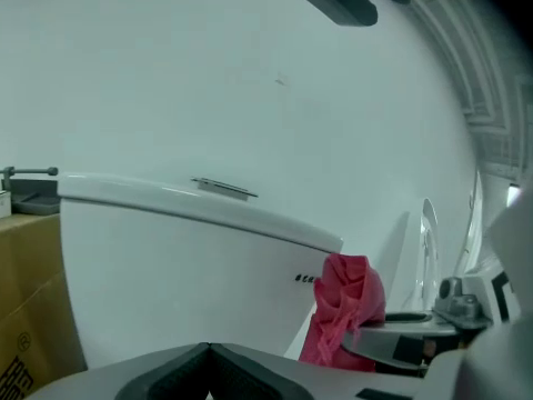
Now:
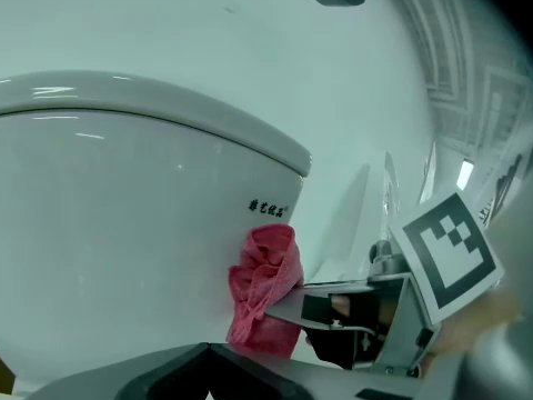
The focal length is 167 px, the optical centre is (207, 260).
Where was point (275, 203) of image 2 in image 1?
[313, 275]
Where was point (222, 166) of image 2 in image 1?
[279, 256]
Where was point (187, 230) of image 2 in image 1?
[254, 291]
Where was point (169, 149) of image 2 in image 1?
[251, 248]
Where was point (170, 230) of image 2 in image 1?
[244, 291]
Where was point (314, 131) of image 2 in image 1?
[354, 189]
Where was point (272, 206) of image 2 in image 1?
[311, 277]
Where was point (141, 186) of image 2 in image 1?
[233, 267]
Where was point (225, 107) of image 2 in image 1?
[285, 221]
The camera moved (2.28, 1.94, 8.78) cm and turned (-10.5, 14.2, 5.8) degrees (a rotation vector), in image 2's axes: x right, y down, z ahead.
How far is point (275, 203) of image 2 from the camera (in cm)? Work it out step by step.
Same point in image 1: (313, 275)
Lens distortion: too large to triangulate
Depth by eye ≈ 14.2 cm
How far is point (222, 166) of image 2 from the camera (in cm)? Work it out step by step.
Same point in image 1: (279, 256)
Lens distortion: too large to triangulate
Depth by eye ≈ 10.7 cm
